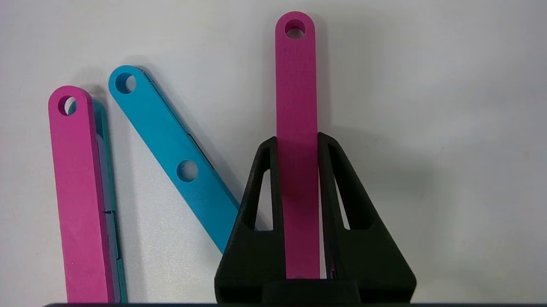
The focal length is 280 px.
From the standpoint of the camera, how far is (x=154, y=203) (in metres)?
0.134

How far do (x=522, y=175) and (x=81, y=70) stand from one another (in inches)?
8.38

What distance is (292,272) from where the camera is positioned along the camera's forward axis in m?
0.120

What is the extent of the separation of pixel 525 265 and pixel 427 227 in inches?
1.72

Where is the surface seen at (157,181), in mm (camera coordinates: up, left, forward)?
(-12, 57, 134)

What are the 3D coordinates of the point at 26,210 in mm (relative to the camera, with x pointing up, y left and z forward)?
(-27, 126, 139)

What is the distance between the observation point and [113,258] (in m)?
0.131

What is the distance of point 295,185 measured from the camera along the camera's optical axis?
0.395ft

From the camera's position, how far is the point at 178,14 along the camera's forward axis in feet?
0.445

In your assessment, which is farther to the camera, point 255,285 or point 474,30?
point 474,30

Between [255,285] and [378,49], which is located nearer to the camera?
[255,285]

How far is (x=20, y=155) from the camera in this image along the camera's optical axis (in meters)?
0.140

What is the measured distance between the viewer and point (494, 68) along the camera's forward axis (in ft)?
0.405

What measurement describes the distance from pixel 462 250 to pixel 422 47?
0.093 m

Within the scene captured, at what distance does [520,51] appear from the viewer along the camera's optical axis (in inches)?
4.83

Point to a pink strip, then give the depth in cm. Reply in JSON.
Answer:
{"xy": [296, 85], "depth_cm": 12.2}

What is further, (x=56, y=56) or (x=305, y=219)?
(x=56, y=56)

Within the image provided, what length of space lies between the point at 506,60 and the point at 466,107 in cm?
2.7
